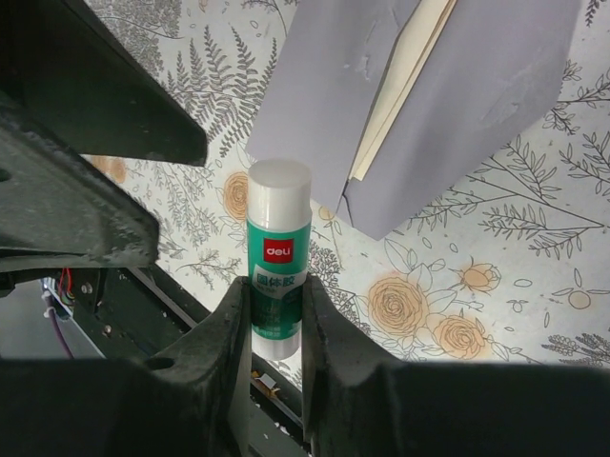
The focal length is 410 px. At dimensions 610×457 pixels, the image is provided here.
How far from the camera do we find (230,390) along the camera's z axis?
6.3 centimetres

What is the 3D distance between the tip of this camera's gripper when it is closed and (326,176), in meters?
0.141

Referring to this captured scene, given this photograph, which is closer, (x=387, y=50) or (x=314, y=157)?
(x=387, y=50)

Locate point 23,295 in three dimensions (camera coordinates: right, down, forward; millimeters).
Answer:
(-434, 103, 604)

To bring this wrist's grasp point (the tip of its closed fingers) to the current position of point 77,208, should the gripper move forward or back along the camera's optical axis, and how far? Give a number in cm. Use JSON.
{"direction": "back", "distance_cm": 6.0}

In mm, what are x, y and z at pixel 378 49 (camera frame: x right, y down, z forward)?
(42, -104, 242)

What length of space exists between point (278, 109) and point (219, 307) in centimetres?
21.5

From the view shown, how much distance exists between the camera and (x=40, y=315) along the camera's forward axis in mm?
575

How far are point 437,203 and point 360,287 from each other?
76 mm

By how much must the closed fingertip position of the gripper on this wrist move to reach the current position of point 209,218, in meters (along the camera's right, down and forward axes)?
(-0.073, -0.029, 0.206)

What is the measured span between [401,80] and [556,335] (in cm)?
16.2

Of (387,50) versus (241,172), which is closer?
(387,50)

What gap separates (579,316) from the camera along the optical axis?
0.215 m

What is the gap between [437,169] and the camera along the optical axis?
0.792 ft

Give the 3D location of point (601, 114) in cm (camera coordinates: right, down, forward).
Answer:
(13.8, -5.3, 20.0)

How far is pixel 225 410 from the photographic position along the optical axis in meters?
0.060

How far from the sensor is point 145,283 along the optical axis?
16.78 inches

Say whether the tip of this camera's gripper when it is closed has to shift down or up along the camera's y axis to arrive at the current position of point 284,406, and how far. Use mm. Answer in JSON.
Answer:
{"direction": "down", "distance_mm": 126}

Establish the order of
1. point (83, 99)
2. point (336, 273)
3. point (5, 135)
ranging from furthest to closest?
point (336, 273), point (83, 99), point (5, 135)

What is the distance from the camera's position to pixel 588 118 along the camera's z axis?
0.203 meters

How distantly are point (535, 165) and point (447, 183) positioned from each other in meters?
0.043

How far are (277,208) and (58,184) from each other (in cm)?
5.2

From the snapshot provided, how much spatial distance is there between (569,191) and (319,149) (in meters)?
0.143

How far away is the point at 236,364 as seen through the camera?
0.072 m

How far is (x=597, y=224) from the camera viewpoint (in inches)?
8.11

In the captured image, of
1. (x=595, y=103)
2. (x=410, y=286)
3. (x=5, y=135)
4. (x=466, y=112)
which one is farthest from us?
(x=410, y=286)

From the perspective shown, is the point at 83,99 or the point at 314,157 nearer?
the point at 83,99
